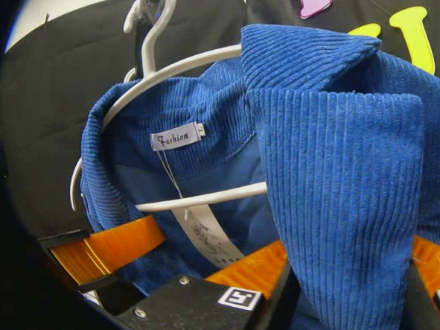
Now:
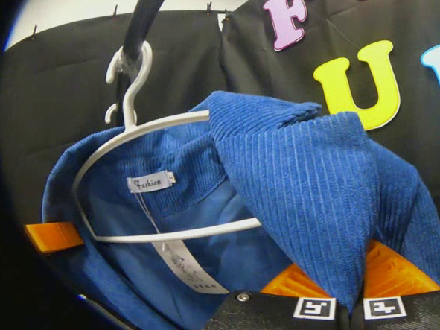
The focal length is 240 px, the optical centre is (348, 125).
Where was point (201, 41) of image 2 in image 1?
[224, 12]
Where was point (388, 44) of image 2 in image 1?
[421, 10]
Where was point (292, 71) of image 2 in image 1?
hidden
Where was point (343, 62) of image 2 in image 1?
[374, 27]
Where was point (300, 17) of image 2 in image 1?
out of view
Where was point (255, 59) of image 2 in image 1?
hidden
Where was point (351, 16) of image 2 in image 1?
out of view
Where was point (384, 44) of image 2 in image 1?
[417, 10]
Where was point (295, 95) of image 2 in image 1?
hidden
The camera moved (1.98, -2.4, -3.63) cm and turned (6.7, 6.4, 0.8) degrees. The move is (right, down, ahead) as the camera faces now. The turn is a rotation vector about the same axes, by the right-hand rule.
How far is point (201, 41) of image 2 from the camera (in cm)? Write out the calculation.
Match in image 1: (224, 12)
Lens distortion: too large to triangulate
Depth by eye ≈ 103.9 cm
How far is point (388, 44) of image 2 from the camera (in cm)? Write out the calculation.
Match in image 1: (421, 10)
Lens distortion: too large to triangulate
Depth by eye ≈ 71.8 cm
